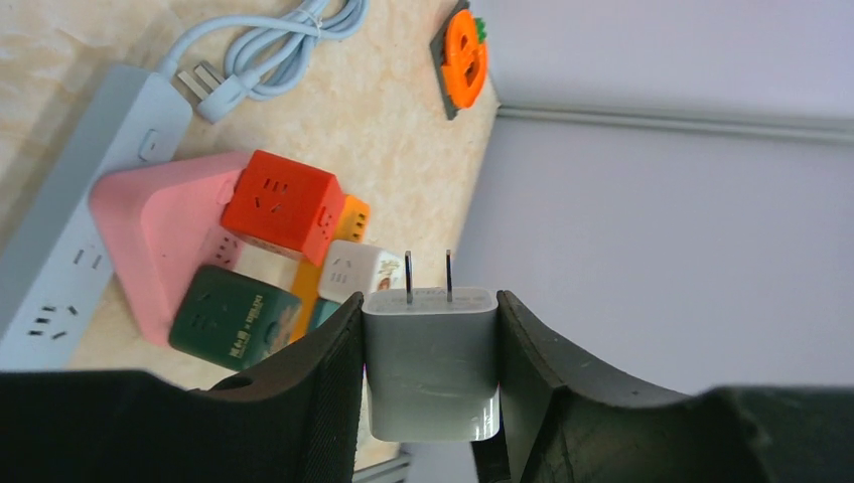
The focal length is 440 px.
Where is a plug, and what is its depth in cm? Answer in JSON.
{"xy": [431, 371], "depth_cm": 12.7}
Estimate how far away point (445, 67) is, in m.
0.608
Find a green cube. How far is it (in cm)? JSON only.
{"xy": [236, 317], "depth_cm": 26.9}
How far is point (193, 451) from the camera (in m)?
0.040
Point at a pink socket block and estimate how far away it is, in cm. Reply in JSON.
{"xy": [158, 203], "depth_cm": 22.9}
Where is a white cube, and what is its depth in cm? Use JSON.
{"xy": [363, 269], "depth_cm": 39.5}
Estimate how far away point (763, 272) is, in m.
0.692
